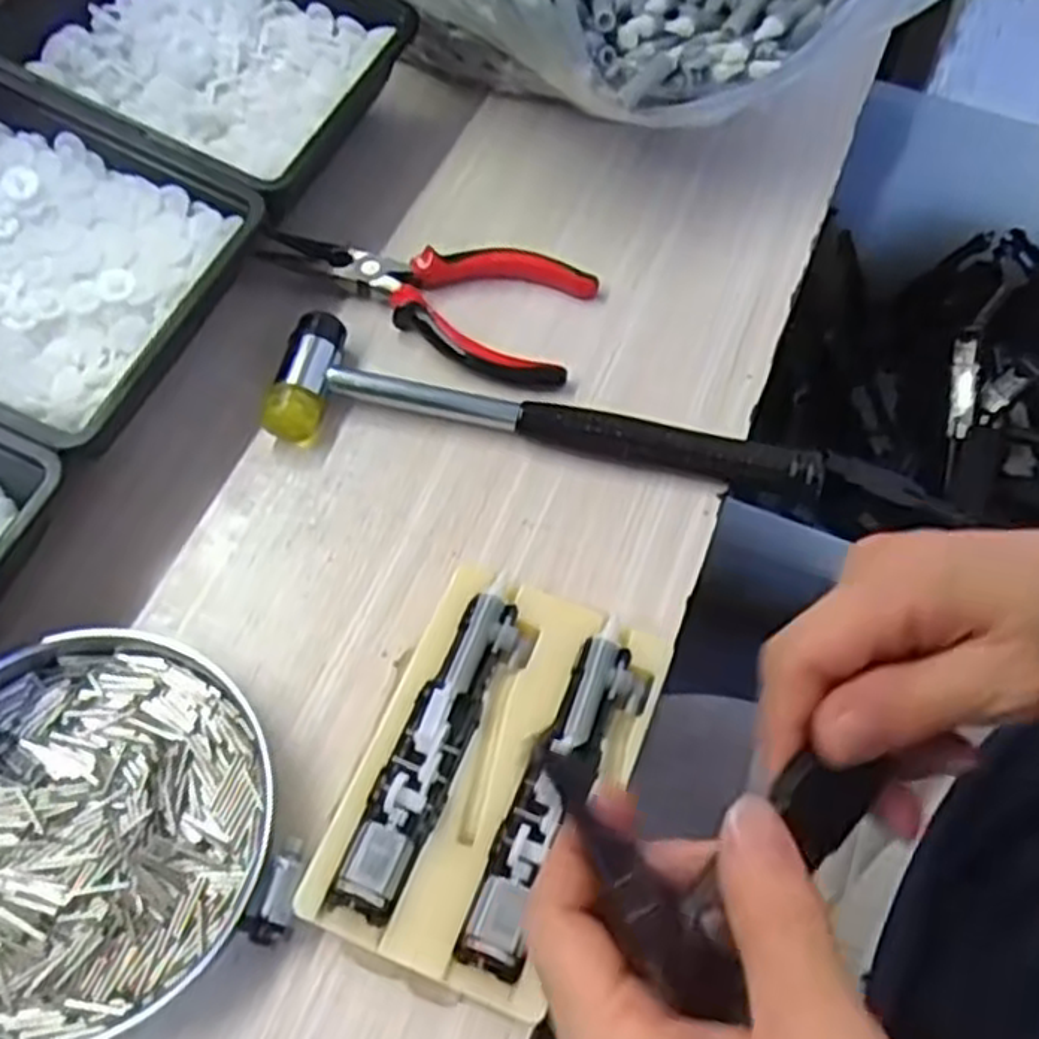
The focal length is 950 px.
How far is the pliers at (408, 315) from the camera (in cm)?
44.6
